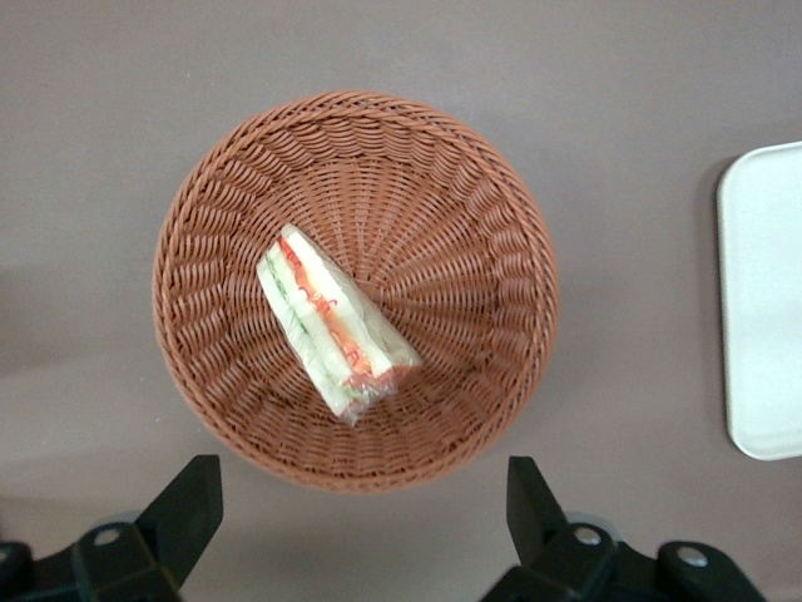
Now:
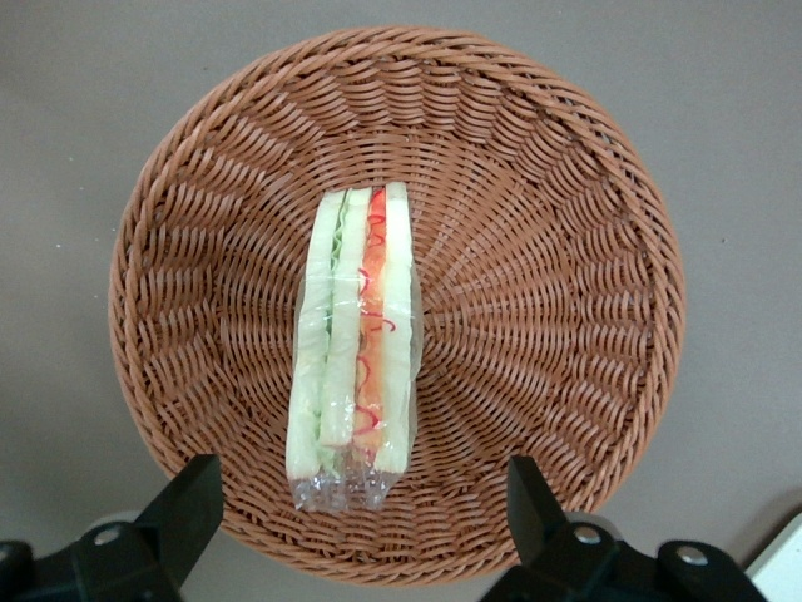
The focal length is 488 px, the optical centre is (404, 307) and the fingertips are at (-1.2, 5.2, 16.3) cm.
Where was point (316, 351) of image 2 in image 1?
[306, 345]
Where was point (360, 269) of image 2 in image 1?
[298, 288]
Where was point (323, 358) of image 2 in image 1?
[312, 346]
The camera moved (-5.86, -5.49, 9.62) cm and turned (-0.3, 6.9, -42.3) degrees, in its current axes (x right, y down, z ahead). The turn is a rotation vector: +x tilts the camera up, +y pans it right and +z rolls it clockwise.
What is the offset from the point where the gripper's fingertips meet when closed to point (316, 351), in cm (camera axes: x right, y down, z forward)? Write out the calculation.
Same point in image 1: (306, 345)
Lens distortion: small
Without the rotation = (306, 345) rotated by (0.3, -6.9, 42.3) degrees = (249, 244)
Shift in y = 244 - 351 = -107 px
Pixels from centre = 244 - 307 = -63 px
Depth = (focal length × move down - pixels from centre × move ahead) / shift = (488 × (-5.49) - (-63) × 9.62) / (-107) = (-2679.12 - (-606.06)) / (-107) = -2073.06 / (-107) = 19.4 cm
Right of the camera = (x - centre x) × depth / focal length = (316 - 404) × 19.4 / 488 = -3.5 cm
Down from the camera = (y - centre y) × depth / focal length = (351 - 307) × 19.4 / 488 = 1.7 cm
Offset = (right, down, depth) - fingertips = (-3.5, 1.7, 19.4) - (-1.2, 5.2, 16.3) = (-2.3, -3.5, 3.1) cm
If I closed now, would that point be between the fingertips? no
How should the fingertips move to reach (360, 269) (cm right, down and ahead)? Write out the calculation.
Same point in image 1: (298, 288)
Lens distortion: small
Without the rotation = (298, 288) rotated by (0.3, -6.9, 42.3) degrees = (283, 195)
Shift in x = 283 - 360 = -77 px
Pixels from centre = 283 - 404 = -121 px
Depth = (focal length × move right - pixels from centre × move ahead) / shift = (488 × (-5.86) - (-121) × 9.62) / (-77) = (-2859.68 - (-1164.02)) / (-77) = -1695.66 / (-77) = 22.0 cm
Right of the camera = (x - centre x) × depth / focal length = (360 - 404) × 22.0 / 488 = -2.0 cm
Down from the camera = (y - centre y) × depth / focal length = (269 - 307) × 22.0 / 488 = -1.7 cm
Offset = (right, down, depth) - fingertips = (-2.0, -1.7, 22.0) - (-1.2, 5.2, 16.3) = (-0.8, -6.9, 5.7) cm
If I closed now, would that point be between the fingertips? no
